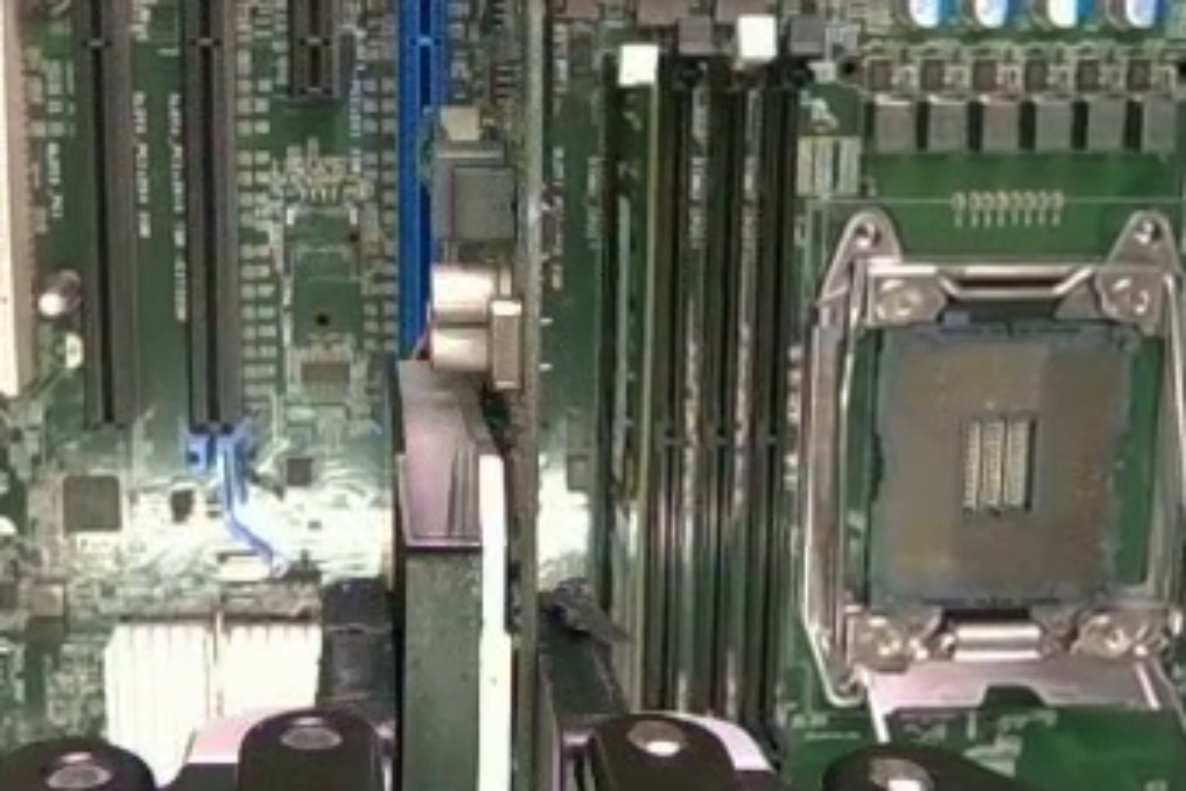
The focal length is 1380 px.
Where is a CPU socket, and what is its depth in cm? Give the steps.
Position in the image: (1002, 523)
Edges: (1004, 260), (1004, 684)
Size in the image = 684 - 260 = 424 px
Real size: about 8.5 cm
Distance = focal length * real size / size in the image = 1380 * 8.5 / 424 = 27.7 cm
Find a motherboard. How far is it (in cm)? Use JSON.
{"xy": [907, 162], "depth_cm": 26.9}
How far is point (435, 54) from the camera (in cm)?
25.9
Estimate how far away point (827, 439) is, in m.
0.275
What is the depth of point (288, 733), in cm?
11.1
